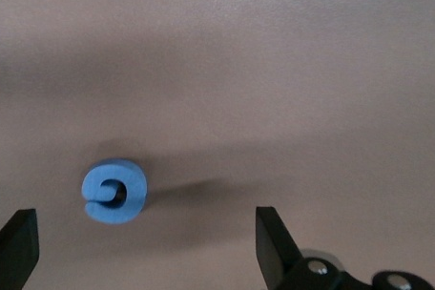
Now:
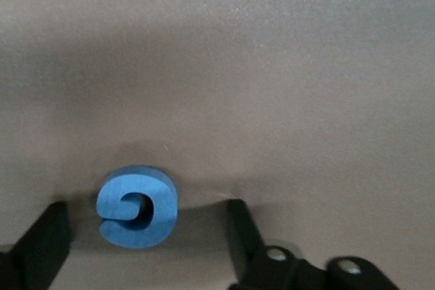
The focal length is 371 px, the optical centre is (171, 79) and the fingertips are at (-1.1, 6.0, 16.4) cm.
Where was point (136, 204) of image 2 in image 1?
[113, 188]
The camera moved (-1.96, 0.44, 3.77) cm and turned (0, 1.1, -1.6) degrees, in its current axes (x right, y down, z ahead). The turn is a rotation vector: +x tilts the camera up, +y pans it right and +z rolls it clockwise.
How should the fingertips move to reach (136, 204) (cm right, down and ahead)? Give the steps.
Match in image 1: (113, 188)
Lens distortion: small
With the camera's turn undone = (113, 188) rotated by (0, -1.1, 1.6) degrees = (103, 187)
Shift in x = 103 - 136 = -33 px
Pixels from centre = 103 - 171 = -68 px
Depth = (focal length * move right - pixels from centre * move ahead) / shift = (371 * (-1.96) - (-68) * 3.77) / (-33) = (-727.16 - (-256.36)) / (-33) = -470.8 / (-33) = 14.3 cm
Right of the camera = (x - centre x) * depth / focal length = (136 - 171) * 14.3 / 371 = -1.3 cm
Down from the camera = (y - centre y) * depth / focal length = (204 - 79) * 14.3 / 371 = 4.8 cm
From the fingertips = (right, down, depth) - fingertips = (-1.3, 4.8, 14.3) - (-1.1, 6.0, 16.4) = (-0.2, -1.2, -2.1) cm
Between the fingers? maybe
